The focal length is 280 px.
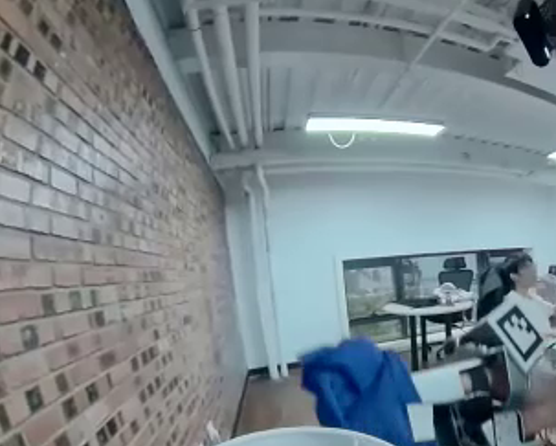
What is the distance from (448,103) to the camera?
8.188ft

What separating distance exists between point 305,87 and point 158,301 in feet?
7.448

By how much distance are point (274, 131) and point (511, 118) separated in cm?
260.6

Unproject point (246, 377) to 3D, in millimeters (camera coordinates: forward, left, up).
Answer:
(2988, 436, -1787)

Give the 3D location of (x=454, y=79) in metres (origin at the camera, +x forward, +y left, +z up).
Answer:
(1.981, -1.335, 1.260)

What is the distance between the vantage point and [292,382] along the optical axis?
2715mm

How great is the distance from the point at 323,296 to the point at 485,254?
241.6 cm

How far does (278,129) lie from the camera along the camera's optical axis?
129.75 inches

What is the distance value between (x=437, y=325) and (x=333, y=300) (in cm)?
137.1

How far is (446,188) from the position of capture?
338.9 cm

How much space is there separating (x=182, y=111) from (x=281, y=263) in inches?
75.85

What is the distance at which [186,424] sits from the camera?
1.072m

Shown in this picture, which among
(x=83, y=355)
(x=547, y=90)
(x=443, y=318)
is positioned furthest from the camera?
(x=443, y=318)

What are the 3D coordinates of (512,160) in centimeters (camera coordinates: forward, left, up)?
(302.0, -303.8, 105.5)

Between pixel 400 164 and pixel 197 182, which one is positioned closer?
pixel 197 182

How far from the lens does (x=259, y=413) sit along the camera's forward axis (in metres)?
2.076

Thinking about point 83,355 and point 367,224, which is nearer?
point 83,355

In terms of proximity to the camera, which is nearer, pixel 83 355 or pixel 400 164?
pixel 83 355

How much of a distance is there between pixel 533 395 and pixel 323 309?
3166 mm

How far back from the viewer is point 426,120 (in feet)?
7.055

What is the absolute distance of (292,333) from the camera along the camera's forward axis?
3.135 metres

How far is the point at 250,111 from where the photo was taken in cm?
238.2

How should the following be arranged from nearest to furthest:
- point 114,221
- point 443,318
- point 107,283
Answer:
point 107,283, point 114,221, point 443,318
